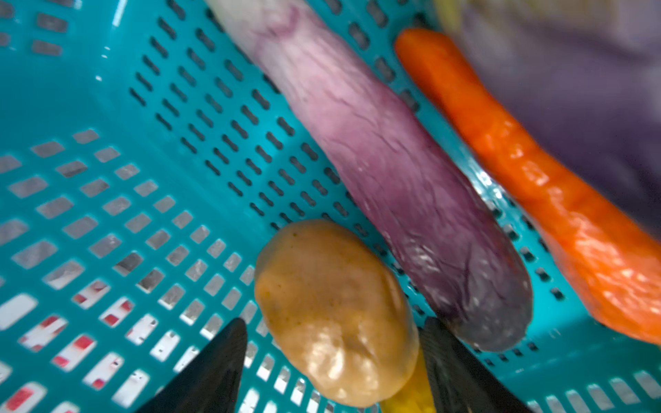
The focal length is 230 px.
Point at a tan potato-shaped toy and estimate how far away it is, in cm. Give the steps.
Pixel: (329, 296)
Edge pixels: (289, 359), (385, 265)
Size in pixels = √((385 - 289)² + (359 - 265)²) = 134 px
True size ≈ 5.2 cm
Depth = focal length × true size / size in pixels = 230 × 5.2 / 134 = 8.9 cm
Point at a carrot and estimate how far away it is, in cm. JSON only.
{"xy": [607, 254], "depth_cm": 7.2}
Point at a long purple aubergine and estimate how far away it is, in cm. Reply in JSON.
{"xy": [460, 288], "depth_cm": 7.7}
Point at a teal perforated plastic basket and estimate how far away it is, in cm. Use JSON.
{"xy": [161, 161], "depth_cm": 11.9}
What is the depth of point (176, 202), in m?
0.116
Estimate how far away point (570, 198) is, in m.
0.070
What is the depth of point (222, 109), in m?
0.111
